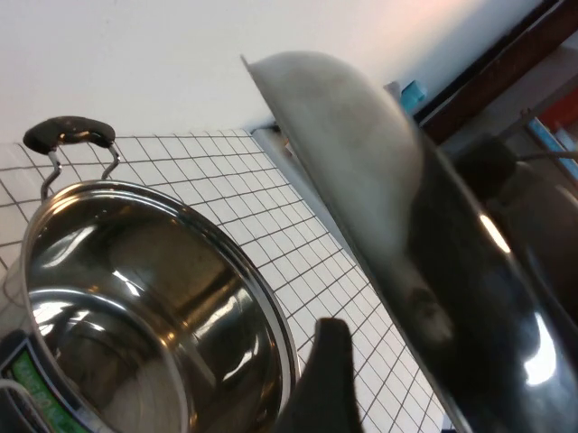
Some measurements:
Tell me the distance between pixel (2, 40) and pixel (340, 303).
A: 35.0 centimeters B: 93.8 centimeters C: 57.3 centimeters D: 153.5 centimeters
C
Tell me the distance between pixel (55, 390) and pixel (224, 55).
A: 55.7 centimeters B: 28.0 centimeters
A
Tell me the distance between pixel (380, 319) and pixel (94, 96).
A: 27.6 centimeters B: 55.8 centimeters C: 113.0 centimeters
B
